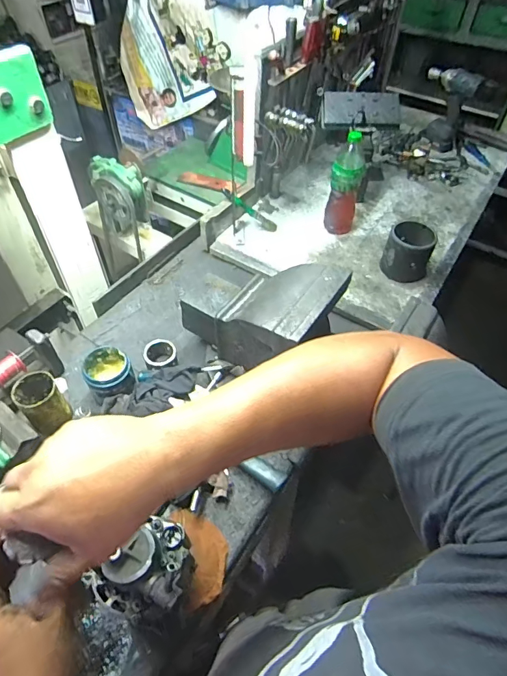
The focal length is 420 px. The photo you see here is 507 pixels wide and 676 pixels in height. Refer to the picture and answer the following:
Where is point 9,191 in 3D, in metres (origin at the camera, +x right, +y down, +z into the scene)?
(-0.647, -0.389, 1.107)

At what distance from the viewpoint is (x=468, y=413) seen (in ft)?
0.958

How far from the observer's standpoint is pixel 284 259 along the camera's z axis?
3.749 ft

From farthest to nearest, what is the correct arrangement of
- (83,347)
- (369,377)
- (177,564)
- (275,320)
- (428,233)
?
(428,233) > (83,347) > (275,320) > (177,564) > (369,377)

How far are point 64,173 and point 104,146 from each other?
1327 millimetres

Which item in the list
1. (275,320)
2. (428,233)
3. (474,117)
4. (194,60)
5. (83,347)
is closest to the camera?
(275,320)

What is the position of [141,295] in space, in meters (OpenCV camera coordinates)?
(-0.290, -0.110, 1.087)

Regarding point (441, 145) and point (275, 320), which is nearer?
point (275, 320)

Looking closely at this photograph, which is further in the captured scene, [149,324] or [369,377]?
[149,324]

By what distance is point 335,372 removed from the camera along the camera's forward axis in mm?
361

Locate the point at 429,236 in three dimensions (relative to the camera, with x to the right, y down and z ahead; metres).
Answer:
(0.444, -0.256, 1.073)

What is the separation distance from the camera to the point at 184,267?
1154mm

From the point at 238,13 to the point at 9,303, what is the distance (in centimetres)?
208.9

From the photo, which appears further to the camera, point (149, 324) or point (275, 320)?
point (149, 324)

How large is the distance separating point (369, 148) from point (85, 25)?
1334 millimetres

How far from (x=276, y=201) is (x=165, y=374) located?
0.715 meters

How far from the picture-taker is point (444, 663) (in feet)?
0.698

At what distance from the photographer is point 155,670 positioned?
2.012ft

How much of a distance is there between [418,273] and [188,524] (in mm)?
805

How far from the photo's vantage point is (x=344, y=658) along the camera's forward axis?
26.7 centimetres

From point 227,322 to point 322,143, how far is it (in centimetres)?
98.3

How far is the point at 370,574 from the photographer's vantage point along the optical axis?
59.86 inches

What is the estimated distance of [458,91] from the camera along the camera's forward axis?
1.367 meters
